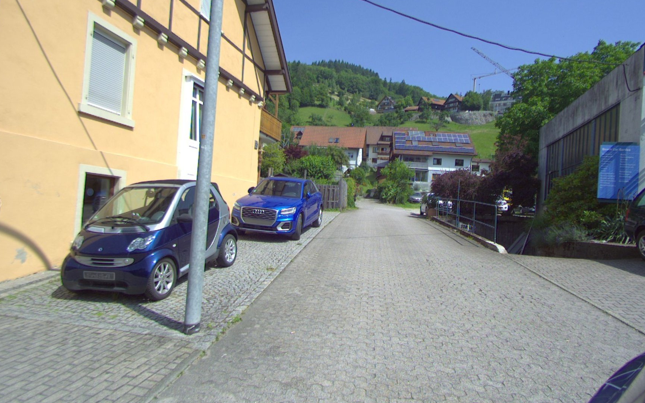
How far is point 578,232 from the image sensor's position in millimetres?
10111

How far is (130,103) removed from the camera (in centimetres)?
784

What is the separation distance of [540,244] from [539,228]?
533 millimetres

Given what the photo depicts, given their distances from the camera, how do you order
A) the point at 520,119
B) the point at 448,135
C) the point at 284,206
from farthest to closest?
the point at 448,135 → the point at 520,119 → the point at 284,206

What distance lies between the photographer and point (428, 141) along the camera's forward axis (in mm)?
71623

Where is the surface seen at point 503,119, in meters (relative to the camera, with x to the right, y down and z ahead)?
(21.48, -9.44, 44.50)

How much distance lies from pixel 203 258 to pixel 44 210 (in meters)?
2.86

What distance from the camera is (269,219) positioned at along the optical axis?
877cm

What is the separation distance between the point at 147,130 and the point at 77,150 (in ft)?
6.21

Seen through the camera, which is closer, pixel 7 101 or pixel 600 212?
pixel 7 101

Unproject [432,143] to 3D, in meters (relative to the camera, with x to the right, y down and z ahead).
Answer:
(20.93, -10.56, 70.86)

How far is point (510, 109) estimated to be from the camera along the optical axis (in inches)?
1856

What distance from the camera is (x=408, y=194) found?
4156 cm

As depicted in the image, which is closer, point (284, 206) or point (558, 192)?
point (284, 206)

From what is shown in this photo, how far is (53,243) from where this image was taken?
20.8 feet

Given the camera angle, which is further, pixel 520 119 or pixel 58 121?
pixel 520 119

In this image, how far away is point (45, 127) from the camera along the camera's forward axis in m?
6.12

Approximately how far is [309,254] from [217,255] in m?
2.10

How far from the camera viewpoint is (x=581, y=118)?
14.5 meters

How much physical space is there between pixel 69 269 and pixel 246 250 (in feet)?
11.7

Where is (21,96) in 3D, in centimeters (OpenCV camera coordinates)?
(-470, -158, 574)

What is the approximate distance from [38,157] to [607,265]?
1021 centimetres

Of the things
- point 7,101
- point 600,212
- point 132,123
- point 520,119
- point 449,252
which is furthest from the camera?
point 520,119
